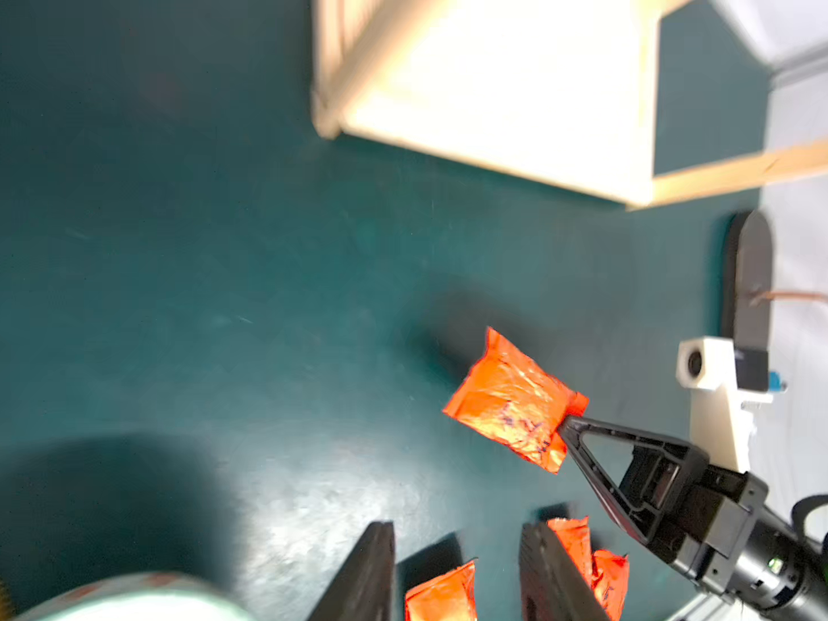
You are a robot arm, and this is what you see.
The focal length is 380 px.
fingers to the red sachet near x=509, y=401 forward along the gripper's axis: 12 cm
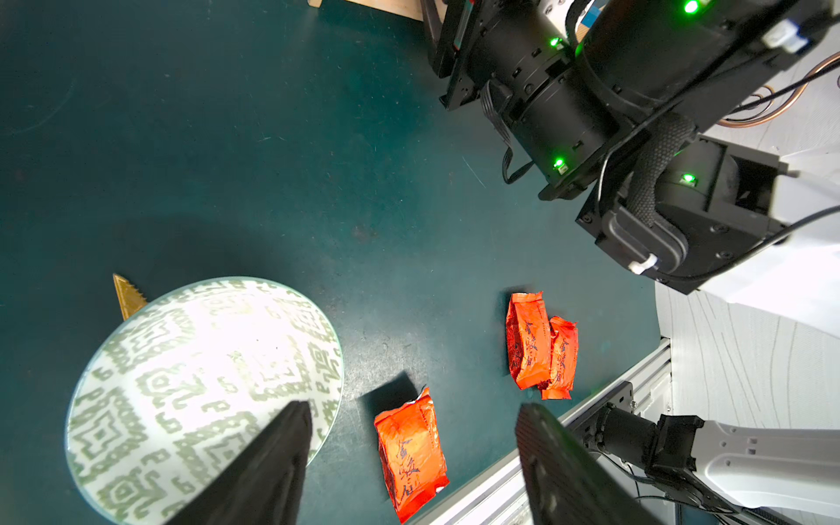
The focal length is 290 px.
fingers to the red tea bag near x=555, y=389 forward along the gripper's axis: 19 cm
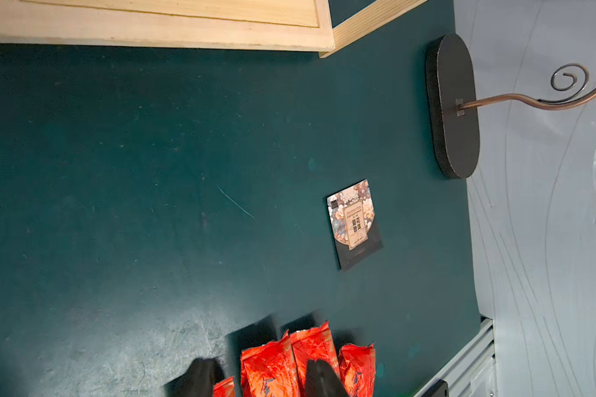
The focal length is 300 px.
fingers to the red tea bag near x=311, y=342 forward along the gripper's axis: 16 cm
